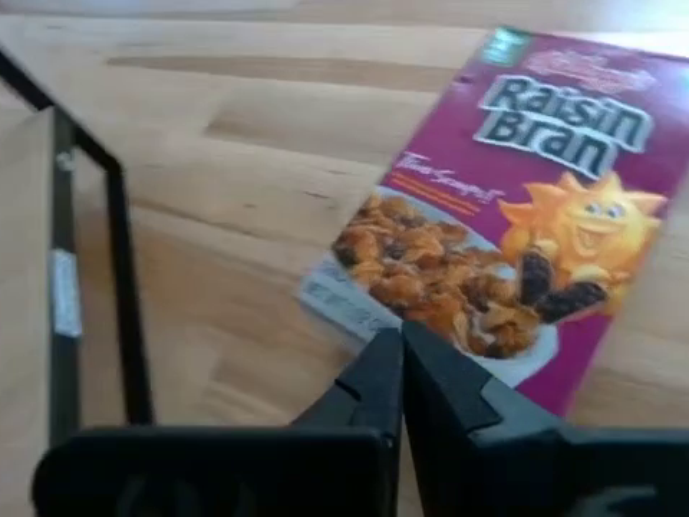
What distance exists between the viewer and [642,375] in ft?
0.44

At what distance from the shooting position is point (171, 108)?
26.1 cm

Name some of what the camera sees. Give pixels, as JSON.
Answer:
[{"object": "flat Raisin Bran box", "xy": [527, 216]}]

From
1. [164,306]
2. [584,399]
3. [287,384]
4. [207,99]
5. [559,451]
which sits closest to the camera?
[559,451]

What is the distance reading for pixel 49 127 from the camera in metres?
0.20

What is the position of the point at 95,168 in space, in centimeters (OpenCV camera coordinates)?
(-13.3, -4.8, 25.0)

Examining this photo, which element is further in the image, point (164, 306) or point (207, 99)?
point (207, 99)

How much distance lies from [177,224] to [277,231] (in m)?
0.05

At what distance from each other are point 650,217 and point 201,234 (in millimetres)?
176

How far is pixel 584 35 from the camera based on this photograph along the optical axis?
0.661 feet

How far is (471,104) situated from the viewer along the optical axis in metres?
0.20

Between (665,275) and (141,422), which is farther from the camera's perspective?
(141,422)

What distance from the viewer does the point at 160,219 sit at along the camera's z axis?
221 millimetres

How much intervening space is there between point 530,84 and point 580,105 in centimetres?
2.4

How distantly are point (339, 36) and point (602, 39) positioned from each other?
12.8cm

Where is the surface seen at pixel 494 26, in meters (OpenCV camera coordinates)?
(0.072, -0.111, 0.220)

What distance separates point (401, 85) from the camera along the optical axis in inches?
8.61

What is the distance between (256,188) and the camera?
21.3 cm
